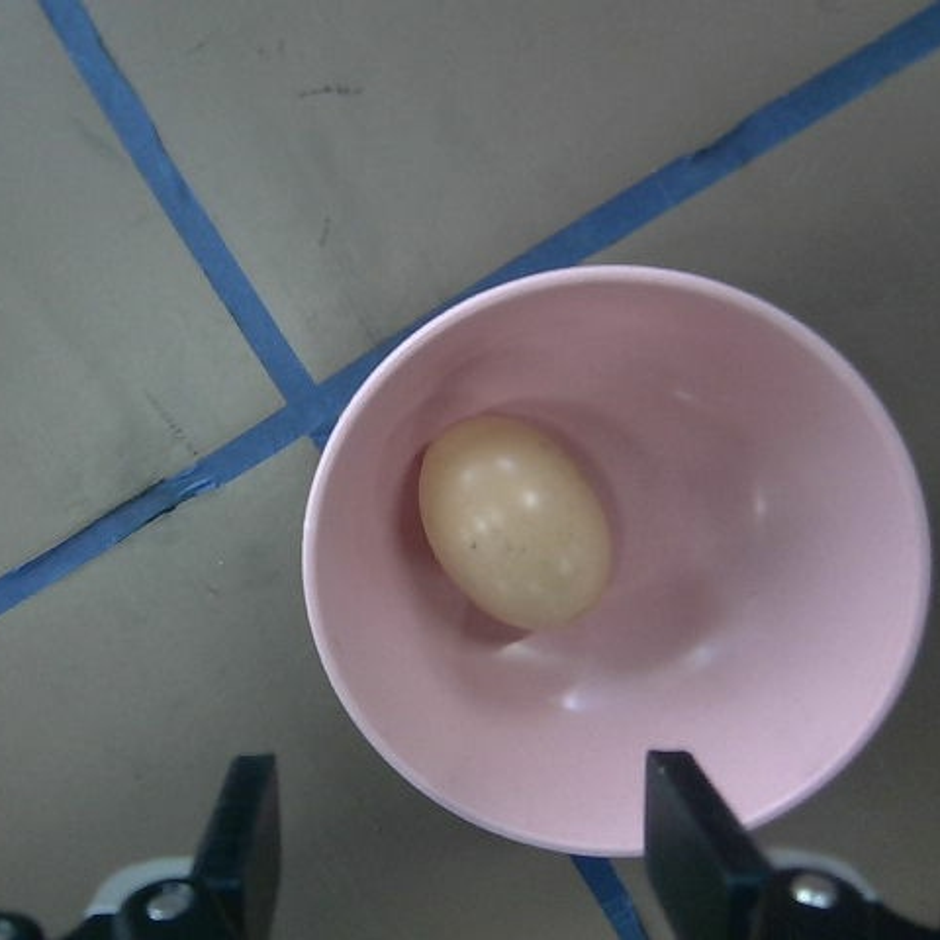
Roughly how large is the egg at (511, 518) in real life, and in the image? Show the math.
Physical size ≈ 5.8 cm
Endpoints: (437, 437), (592, 606)
Apparent size = √((592 - 437)² + (606 - 437)²) = 229 px
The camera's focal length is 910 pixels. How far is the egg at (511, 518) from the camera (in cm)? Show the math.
Distance from the camera = focal length × physical size / apparent size = 910 × 5.8 / 229 = 23.0 cm
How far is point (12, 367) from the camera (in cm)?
27.4
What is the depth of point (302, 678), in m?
0.278
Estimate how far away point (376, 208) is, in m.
0.247
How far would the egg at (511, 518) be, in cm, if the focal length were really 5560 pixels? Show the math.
Distance from the camera = focal length × physical size / apparent size = 5560 × 5.8 / 229 = 140.8 cm
